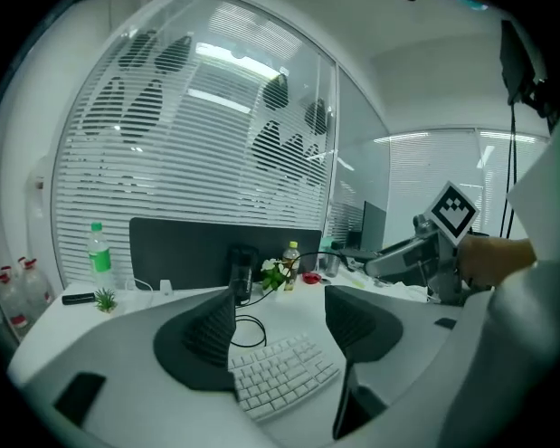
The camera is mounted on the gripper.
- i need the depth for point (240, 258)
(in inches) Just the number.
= 14.6
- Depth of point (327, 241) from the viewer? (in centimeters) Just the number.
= 77.5
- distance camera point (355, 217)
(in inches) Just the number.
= 40.0
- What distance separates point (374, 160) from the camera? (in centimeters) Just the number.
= 112.9
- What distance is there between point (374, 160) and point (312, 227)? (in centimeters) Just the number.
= 107.0
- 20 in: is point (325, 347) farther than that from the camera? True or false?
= false
